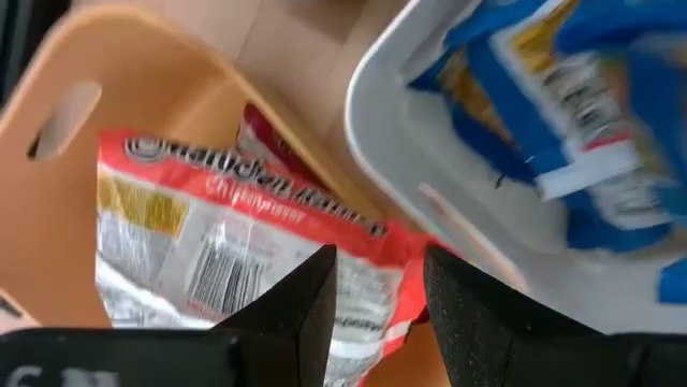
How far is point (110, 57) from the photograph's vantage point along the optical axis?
0.129 meters

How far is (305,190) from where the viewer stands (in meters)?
0.133

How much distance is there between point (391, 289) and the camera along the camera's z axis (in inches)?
5.11

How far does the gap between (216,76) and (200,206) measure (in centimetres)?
8.7

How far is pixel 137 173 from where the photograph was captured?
0.416 ft

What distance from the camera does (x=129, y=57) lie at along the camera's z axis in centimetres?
13.4

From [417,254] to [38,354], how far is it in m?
0.112

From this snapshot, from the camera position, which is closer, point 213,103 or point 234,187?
point 234,187

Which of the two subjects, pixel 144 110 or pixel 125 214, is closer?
pixel 125 214

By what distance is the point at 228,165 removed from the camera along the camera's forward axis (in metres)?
0.129

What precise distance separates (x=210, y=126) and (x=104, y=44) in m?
0.075

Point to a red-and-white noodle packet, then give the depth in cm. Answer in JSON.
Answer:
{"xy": [215, 237], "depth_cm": 12.9}

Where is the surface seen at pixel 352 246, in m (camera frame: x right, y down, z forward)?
(0.002, 0.018, 0.127)

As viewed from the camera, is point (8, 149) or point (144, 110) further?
point (144, 110)

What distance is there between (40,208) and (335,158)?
0.151 meters

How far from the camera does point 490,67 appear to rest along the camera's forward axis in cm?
14.6

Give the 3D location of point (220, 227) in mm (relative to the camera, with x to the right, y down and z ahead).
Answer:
(-47, 11, 129)

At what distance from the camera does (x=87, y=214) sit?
19.3 cm
